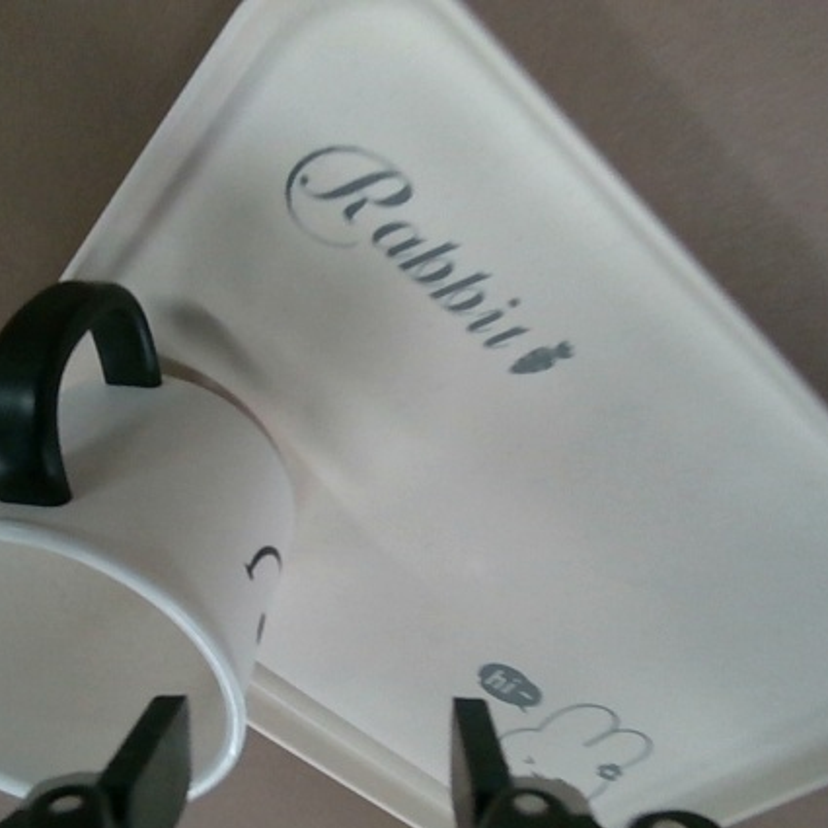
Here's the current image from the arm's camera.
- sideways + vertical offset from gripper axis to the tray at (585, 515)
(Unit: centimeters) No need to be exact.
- 8 centimeters right, 4 centimeters up
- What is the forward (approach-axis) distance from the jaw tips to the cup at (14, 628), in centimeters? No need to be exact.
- 5 centimeters
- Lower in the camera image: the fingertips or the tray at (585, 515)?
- the fingertips
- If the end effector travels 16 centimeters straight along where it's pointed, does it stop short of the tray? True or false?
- false
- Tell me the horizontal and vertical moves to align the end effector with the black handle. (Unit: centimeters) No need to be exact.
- 6 centimeters left, 9 centimeters up
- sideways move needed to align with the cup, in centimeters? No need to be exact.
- 9 centimeters left
